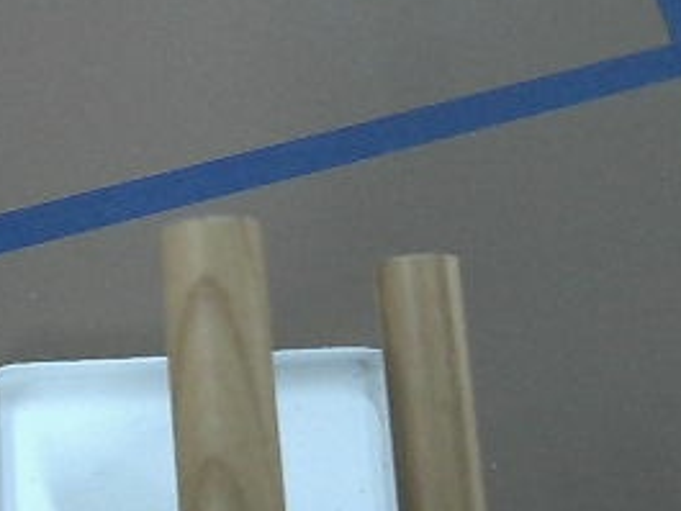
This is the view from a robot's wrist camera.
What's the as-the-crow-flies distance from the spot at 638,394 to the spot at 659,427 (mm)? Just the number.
10

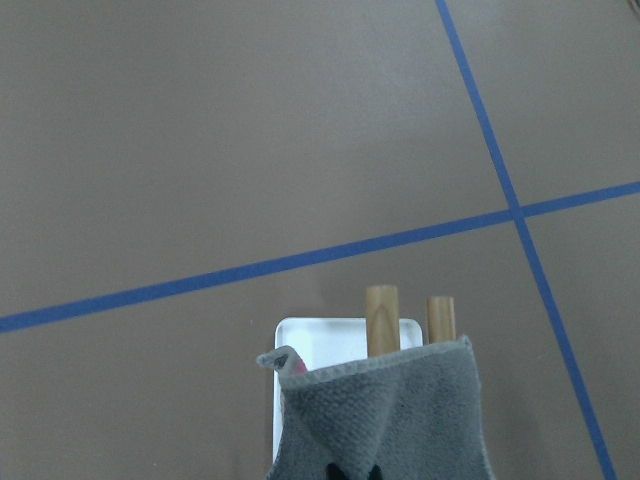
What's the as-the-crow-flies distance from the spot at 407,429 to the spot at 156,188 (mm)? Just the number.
252

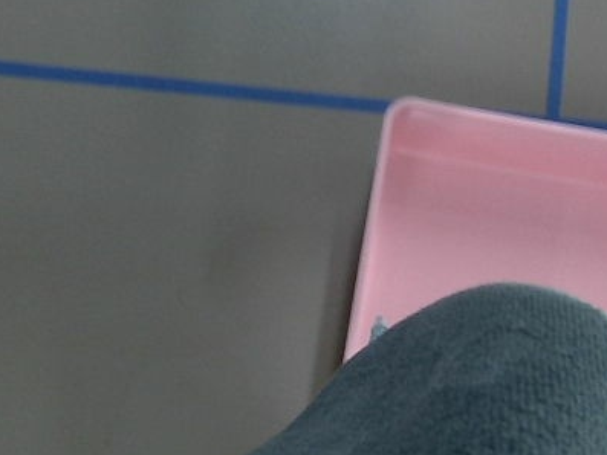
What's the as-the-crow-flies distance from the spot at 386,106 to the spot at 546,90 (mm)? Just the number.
118

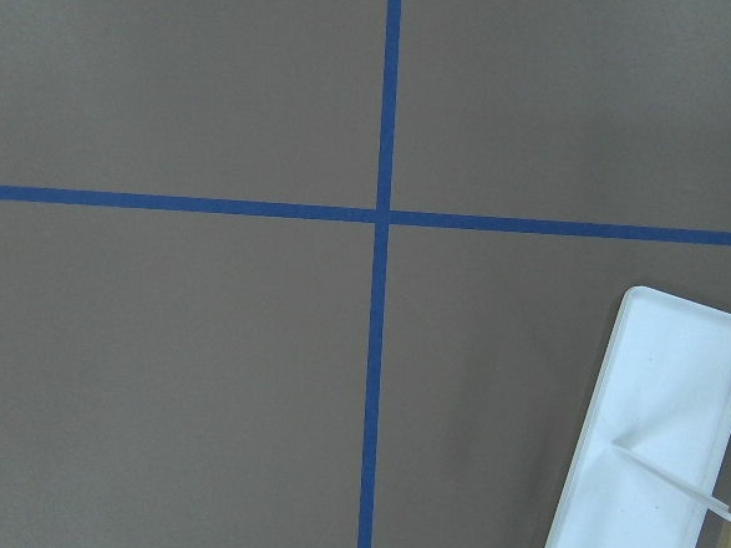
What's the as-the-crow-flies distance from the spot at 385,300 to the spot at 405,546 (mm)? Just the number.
180

